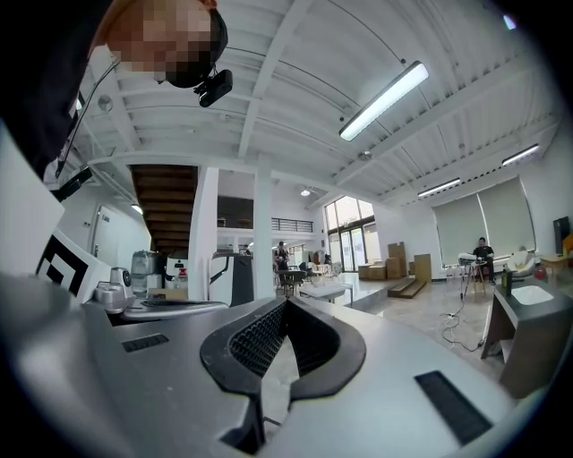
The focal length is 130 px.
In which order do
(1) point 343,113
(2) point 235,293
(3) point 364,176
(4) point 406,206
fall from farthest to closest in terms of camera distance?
(4) point 406,206, (3) point 364,176, (2) point 235,293, (1) point 343,113

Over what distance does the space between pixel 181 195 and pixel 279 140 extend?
1972 millimetres

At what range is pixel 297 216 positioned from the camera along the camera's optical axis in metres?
5.930

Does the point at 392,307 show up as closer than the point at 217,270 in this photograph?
No

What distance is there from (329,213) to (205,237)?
205.07 inches

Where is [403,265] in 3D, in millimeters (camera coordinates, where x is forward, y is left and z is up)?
(3865, -4088, -1191)

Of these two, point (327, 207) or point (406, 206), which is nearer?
point (406, 206)

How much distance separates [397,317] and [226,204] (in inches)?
252.11

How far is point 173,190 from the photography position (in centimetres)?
202.3

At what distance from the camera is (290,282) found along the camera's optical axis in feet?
10.296

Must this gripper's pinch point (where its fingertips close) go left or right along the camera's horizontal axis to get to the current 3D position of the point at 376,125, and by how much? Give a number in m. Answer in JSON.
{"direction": "right", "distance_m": 1.197}

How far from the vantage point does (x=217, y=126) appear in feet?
4.417

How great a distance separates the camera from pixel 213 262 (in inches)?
70.91

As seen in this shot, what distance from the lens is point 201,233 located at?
1.889 metres

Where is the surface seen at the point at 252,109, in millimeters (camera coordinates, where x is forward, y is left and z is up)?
(1056, 355, 1217)

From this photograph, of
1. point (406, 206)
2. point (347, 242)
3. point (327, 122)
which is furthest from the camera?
point (347, 242)

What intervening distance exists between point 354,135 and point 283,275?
3109 mm

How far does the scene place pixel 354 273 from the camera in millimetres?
5635

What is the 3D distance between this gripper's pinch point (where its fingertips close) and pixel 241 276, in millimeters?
1973

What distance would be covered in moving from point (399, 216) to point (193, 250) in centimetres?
601.9

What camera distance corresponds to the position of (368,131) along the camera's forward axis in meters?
1.460

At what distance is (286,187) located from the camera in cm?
590.0

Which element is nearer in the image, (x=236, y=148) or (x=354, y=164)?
(x=236, y=148)

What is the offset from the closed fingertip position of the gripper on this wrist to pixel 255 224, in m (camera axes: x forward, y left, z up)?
(1.630, 0.411, 0.151)

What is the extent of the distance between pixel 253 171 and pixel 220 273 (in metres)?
1.601

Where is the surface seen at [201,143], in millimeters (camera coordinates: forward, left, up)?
(1532, 1214, 1249)

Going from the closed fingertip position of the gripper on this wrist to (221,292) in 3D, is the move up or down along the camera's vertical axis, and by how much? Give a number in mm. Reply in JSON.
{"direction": "down", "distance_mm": 808}
